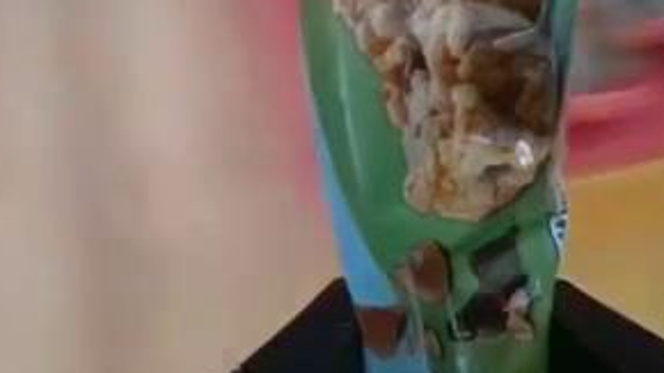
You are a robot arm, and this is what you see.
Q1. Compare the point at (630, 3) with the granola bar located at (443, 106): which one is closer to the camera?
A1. granola bar located at (443, 106)

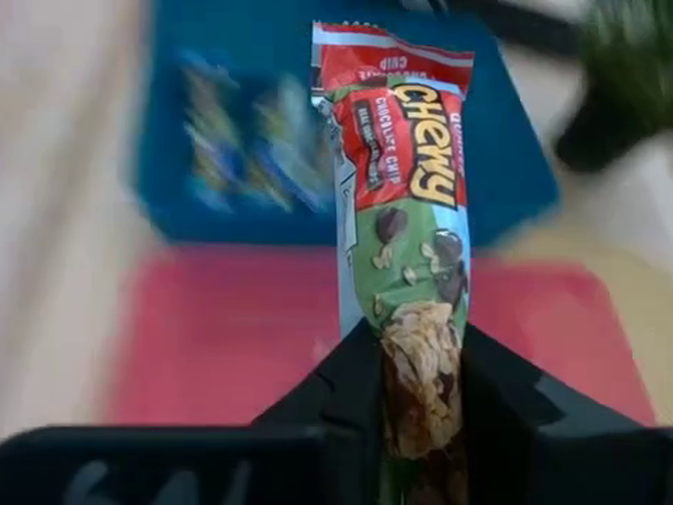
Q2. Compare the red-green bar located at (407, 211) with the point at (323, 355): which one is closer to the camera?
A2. red-green bar located at (407, 211)

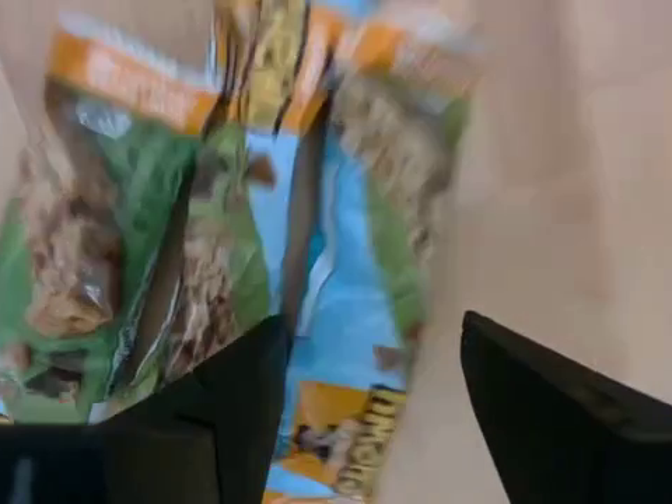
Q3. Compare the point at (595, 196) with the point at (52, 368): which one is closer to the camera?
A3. point at (52, 368)

